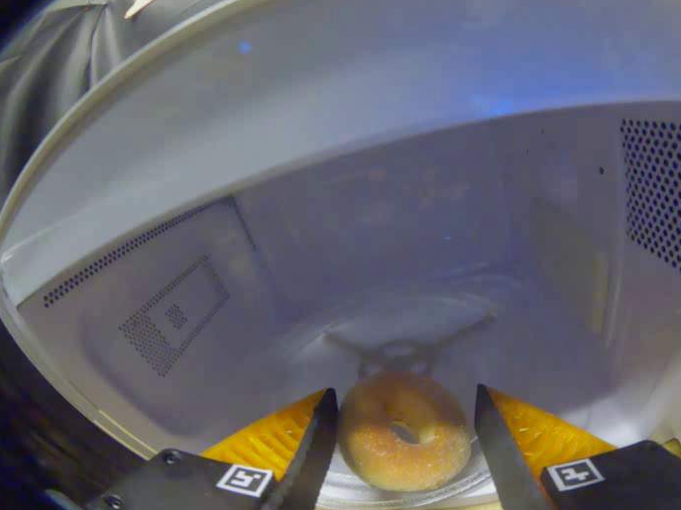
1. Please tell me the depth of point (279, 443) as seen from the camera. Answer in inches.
3.7 in
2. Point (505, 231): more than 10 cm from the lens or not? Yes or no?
yes
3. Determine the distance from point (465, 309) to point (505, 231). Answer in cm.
10.8 cm
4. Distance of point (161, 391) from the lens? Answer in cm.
17.8 cm
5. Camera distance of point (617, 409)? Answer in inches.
4.4 in
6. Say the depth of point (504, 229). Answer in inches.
11.5 in
